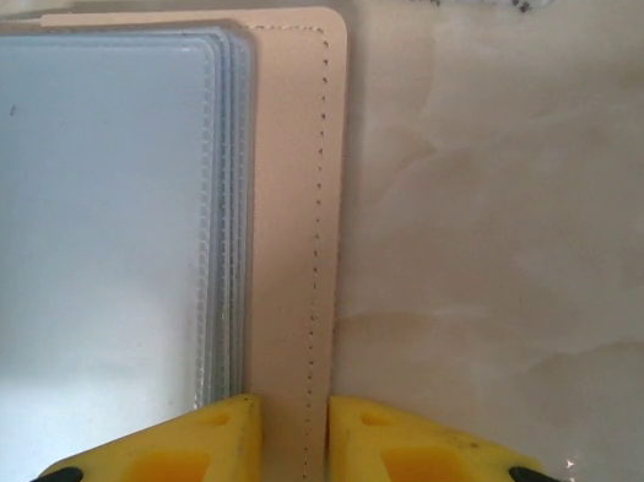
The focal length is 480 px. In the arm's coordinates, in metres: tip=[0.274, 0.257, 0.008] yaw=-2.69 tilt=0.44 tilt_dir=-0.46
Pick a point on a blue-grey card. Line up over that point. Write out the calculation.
Blue-grey card: pixel (72, 254)
Where the gripper would land: (296, 416)
Offset right in the image ≈ -0.042 m
Offset up in the image ≈ 0.031 m
Image right, in the arm's axes = (cos(yaw), sin(yaw)) = (cos(-2.69), sin(-2.69)) = (-0.900, -0.436)
Image up, in the arm's axes = (-sin(yaw), cos(yaw)) = (0.436, -0.900)
Move = offset right × image right + offset up × image up = -0.042 × (-0.900, -0.436) + 0.031 × (0.436, -0.900) = (0.051, -0.010) m
Target = tip + move = (0.274, 0.257) + (0.051, -0.010) = (0.325, 0.247) m
Length of the move = √(0.051² + (-0.010)²) = 0.052 m
Lined up before moving (within 0.02 m)? 0.052 ≥ 0.02, so no
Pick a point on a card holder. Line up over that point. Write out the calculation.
Card holder: pixel (287, 180)
Where the gripper would land: (296, 416)
Offset right in the image ≈ -0.001 m
Offset up in the image ≈ 0.045 m
Image right, in the arm's axes = (cos(yaw), sin(yaw)) = (cos(-2.69), sin(-2.69)) = (-0.900, -0.436)
Image up, in the arm's axes = (-sin(yaw), cos(yaw)) = (0.436, -0.900)
Move = offset right × image right + offset up × image up = -0.001 × (-0.900, -0.436) + 0.045 × (0.436, -0.900) = (0.021, -0.040) m
Target = tip + move = (0.274, 0.257) + (0.021, -0.040) = (0.295, 0.217) m
Length of the move = √(0.021² + (-0.040)²) = 0.045 m
Lined up before moving (within 0.02 m)? 0.045 ≥ 0.02, so no
